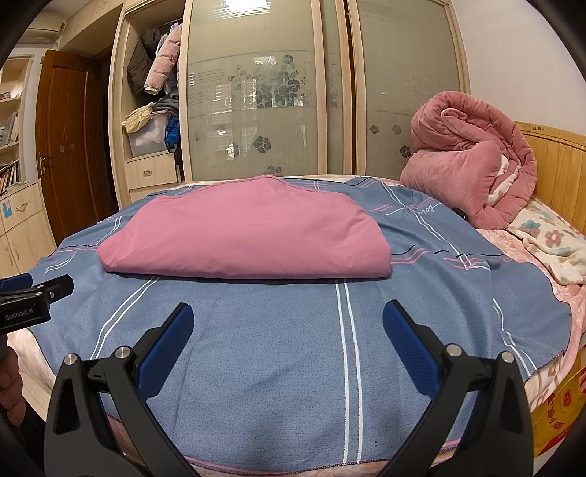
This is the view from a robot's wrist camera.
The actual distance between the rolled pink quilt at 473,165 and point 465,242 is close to 36.1 centimetres.
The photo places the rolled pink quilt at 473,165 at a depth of 55.8 centimetres.
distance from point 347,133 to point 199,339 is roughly 123.0 centimetres
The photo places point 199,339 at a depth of 22.8 centimetres.
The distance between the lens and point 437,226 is 51.8 centimetres.
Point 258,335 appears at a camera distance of 24.0 centimetres.
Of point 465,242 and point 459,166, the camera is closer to point 465,242.
